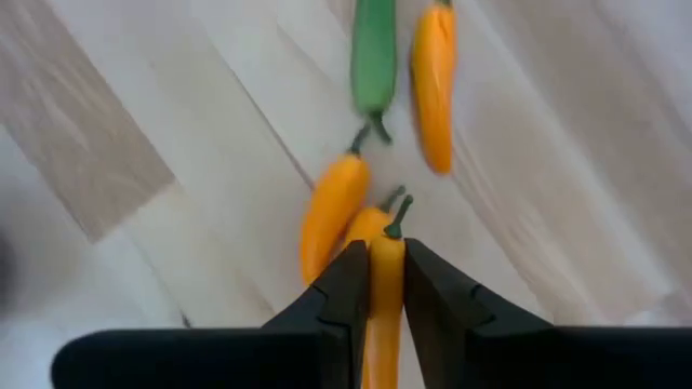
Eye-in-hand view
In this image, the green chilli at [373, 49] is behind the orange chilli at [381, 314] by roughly 2.3 cm.
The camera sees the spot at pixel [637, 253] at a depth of 12.9 cm.
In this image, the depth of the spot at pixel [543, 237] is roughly 13.1 cm.
